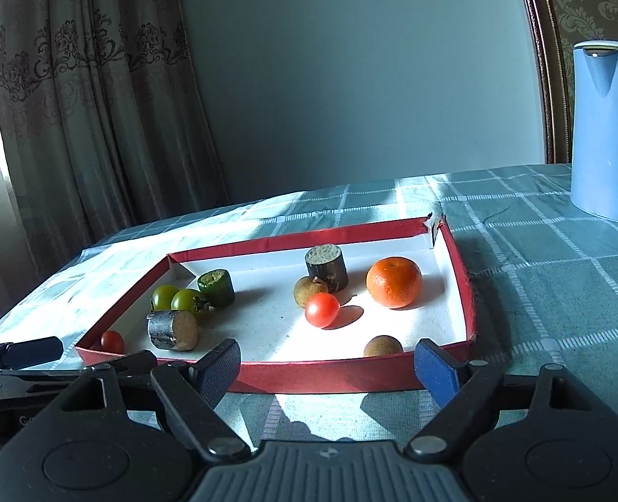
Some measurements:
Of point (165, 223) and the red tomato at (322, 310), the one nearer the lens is the red tomato at (322, 310).
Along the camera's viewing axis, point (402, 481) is 45 millimetres out.
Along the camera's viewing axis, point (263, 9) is 1021 millimetres out.
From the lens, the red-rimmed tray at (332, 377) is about 189 millimetres away.
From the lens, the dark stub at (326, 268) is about 293 millimetres away.
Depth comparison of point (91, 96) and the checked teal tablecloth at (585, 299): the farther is point (91, 96).
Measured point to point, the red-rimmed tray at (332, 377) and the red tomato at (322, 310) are 73 millimetres apart.
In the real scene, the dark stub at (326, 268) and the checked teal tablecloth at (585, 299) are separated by 221 millimetres, point to point.
